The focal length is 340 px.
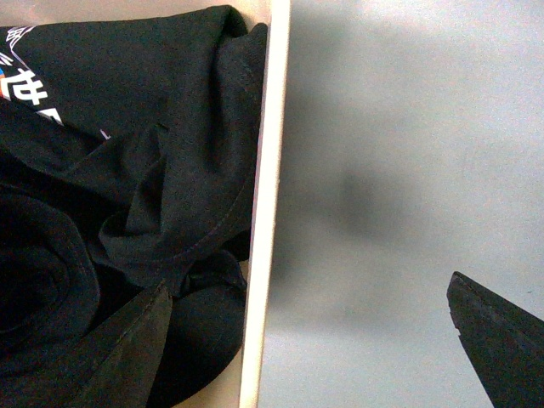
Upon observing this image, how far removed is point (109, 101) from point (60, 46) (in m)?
0.040

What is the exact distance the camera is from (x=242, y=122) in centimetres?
13.8

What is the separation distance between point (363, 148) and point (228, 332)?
0.599 feet

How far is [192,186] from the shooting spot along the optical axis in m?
0.131

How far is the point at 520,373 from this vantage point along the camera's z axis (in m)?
0.075

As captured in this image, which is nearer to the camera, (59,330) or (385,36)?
(59,330)

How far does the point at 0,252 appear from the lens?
0.189 meters

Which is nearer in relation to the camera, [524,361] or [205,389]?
[524,361]

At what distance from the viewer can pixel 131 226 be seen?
0.177 meters

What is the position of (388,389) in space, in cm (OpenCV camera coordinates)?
(9.9, 15.5, 28.7)

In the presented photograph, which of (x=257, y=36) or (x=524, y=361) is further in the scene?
(x=257, y=36)

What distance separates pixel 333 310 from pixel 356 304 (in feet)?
0.066

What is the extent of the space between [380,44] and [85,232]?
27.0 cm

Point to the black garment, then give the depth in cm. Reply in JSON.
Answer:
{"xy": [127, 170], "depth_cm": 23.1}

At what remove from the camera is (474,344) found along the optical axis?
8.9 centimetres

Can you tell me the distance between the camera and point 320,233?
11.32 inches

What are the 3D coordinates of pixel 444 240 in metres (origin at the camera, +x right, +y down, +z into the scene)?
(0.146, 0.028, 0.286)

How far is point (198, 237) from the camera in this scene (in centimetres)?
13.8
